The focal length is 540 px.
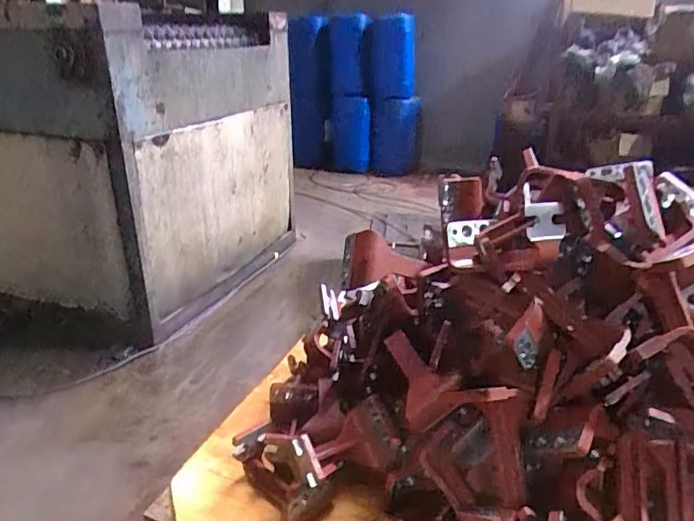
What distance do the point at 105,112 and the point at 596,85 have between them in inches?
85.13

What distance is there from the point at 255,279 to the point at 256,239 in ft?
0.751

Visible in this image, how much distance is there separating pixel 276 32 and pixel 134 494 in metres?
1.751

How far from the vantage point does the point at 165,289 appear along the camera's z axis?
5.038 feet

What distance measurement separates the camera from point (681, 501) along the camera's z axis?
0.698 m

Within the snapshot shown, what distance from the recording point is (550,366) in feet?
2.324

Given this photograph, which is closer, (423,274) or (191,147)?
(423,274)

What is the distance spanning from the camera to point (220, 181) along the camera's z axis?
69.87 inches

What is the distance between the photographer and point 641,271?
72.0 centimetres

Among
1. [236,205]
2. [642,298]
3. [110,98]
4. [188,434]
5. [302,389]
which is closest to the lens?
[642,298]

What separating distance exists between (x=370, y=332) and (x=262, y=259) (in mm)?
1005

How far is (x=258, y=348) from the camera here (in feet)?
4.978

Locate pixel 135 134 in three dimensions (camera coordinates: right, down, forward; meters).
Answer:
(-0.542, -0.321, 1.381)

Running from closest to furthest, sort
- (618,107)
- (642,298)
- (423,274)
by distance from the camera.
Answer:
(642,298)
(423,274)
(618,107)

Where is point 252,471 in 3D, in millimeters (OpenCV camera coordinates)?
(-160, 355, 909)

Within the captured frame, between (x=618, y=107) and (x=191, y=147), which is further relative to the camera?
(x=618, y=107)

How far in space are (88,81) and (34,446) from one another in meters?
0.868

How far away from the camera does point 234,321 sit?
163.0 cm

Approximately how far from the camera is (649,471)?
70.4cm

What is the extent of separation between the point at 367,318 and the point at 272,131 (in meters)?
1.377

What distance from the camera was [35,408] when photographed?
1305 mm

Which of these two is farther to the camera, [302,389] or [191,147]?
[191,147]

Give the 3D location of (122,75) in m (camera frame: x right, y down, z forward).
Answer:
(-0.569, -0.468, 1.364)
